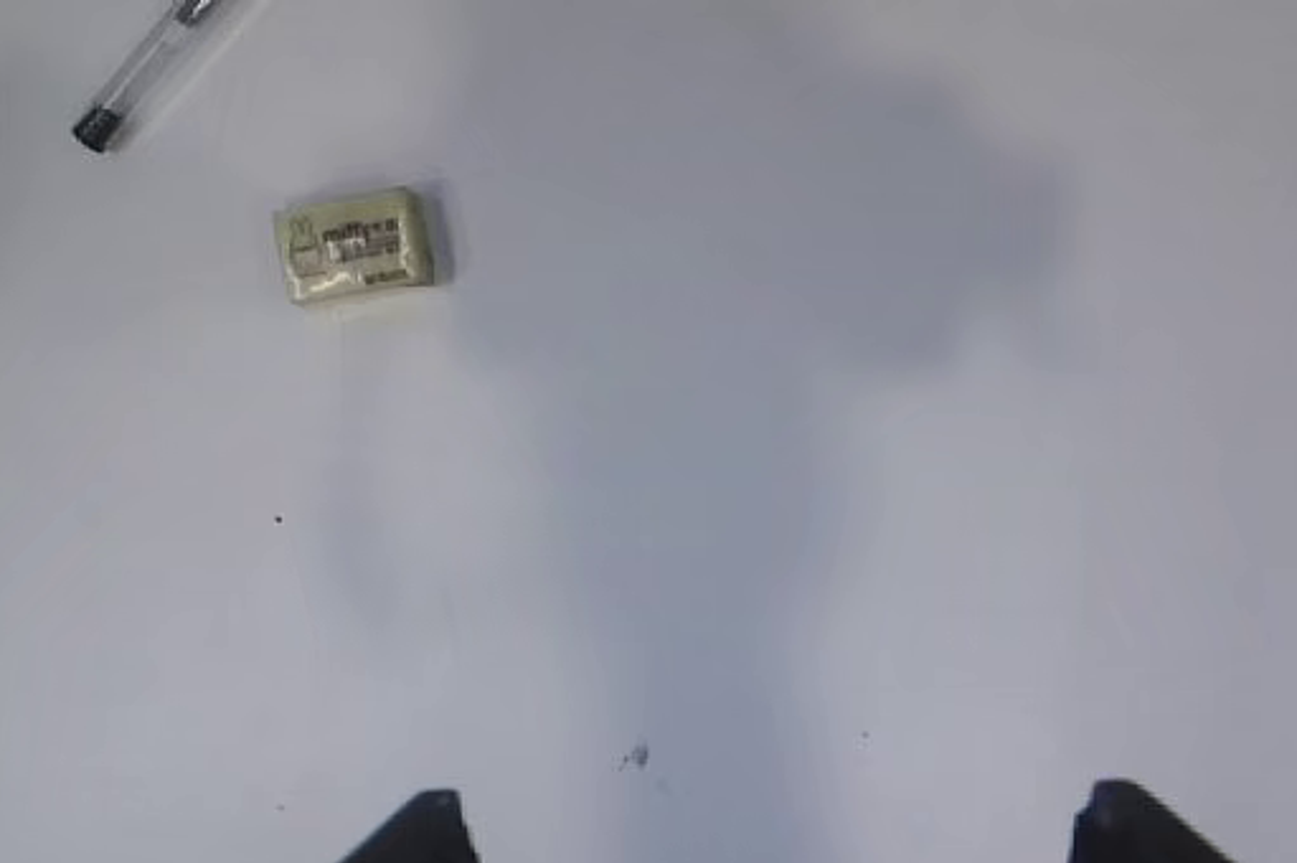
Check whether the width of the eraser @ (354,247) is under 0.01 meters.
no

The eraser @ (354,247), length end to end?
Maybe 0.035 meters.

